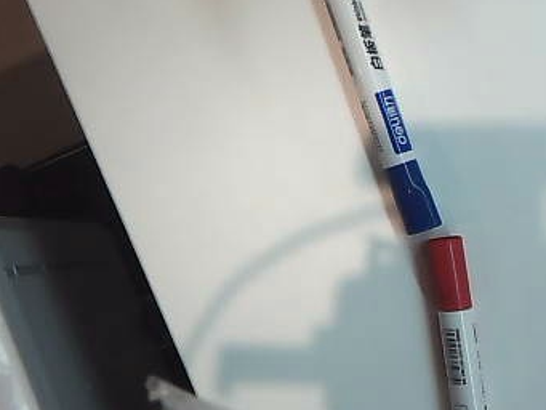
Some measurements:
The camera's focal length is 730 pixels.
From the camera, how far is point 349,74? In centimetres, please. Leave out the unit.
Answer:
32.8
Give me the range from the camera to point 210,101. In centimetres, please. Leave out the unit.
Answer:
34.3
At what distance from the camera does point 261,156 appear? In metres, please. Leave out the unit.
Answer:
0.341
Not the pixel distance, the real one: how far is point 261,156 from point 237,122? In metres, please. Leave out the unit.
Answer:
0.020
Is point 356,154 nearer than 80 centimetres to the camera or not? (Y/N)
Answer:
Y
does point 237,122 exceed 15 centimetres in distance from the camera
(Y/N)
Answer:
Y
